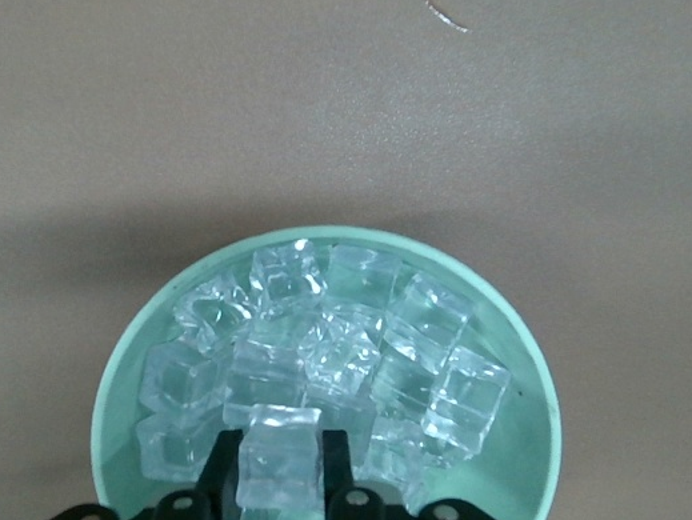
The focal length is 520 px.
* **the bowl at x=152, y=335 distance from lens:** 14.8 cm.
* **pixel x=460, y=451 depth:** 17.0 cm.
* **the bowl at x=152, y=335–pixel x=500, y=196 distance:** 13.0 cm.
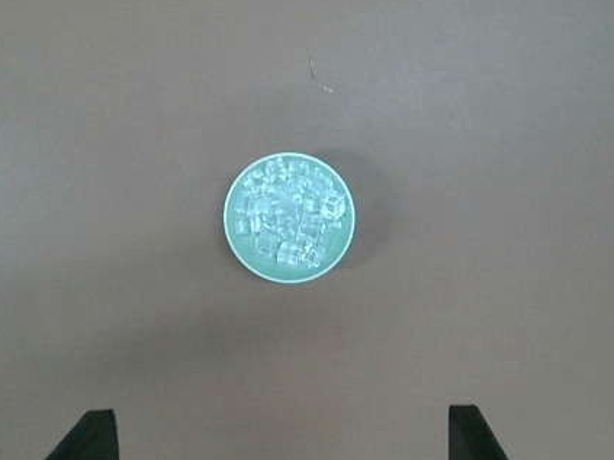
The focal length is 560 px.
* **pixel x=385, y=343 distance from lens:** 64.5 cm.
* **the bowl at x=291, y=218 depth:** 59.7 cm.
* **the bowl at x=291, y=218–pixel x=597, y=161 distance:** 34.1 cm.
